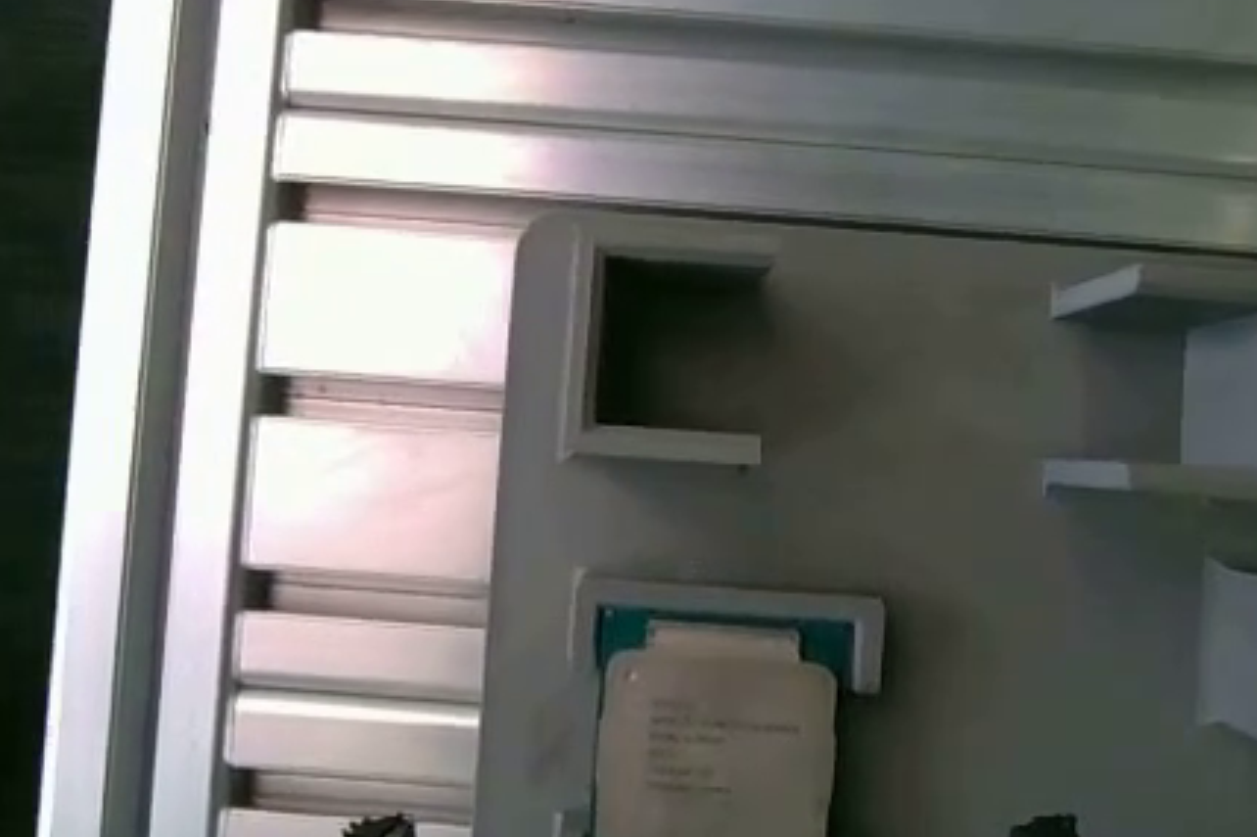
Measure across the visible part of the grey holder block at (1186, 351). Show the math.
Actual size: about 3.8 cm
Opposite edges: (1181, 493), (1189, 267)
Apparent size = sqrt((1189 - 1181)^2 + (493 - 267)^2) = 226 px
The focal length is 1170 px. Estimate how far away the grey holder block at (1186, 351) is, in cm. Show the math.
Distance = focal length * actual size / apparent size = 1170 * 3.8 / 226 = 19.7 cm
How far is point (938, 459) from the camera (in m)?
0.23
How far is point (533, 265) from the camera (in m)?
0.23
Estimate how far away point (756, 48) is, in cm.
24.3
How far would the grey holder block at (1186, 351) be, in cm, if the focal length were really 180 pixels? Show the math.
Distance = focal length * actual size / apparent size = 180 * 3.8 / 226 = 3.0 cm
